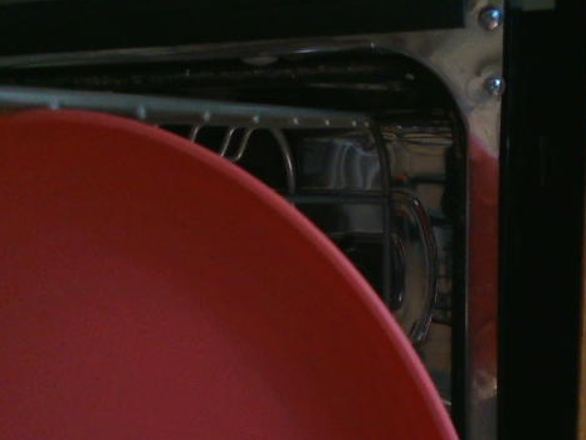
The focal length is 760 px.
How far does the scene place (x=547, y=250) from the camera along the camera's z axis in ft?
1.019

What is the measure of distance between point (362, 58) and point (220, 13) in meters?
0.068

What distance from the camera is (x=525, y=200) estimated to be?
31.7cm

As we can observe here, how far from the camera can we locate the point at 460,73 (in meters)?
0.320

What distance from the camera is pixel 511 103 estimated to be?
1.028 ft

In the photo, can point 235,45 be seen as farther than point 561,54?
Yes

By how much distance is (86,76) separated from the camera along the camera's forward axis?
406 mm

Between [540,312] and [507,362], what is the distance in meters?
0.028

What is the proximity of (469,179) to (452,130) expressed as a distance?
0.025 metres

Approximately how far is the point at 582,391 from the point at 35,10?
311 millimetres

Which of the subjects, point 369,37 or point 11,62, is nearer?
point 369,37

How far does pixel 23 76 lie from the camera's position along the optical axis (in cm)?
41.9

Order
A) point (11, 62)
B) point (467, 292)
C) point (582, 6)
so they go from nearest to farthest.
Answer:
point (582, 6), point (467, 292), point (11, 62)

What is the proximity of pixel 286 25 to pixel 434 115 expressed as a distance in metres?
0.079

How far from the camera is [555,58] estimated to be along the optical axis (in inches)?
11.72

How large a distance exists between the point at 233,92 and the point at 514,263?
0.545 ft

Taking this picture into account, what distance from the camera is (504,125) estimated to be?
315mm

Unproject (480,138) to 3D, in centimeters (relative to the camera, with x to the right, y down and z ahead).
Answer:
(7.8, -3.4, 32.0)

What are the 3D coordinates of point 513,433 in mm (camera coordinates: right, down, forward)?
(97, 94, 334)

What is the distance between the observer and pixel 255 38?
34.7cm

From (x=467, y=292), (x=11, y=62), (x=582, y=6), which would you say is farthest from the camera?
(x=11, y=62)

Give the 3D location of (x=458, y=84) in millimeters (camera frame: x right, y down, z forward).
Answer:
(69, -56, 321)

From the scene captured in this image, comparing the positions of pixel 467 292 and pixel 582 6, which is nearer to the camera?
pixel 582 6
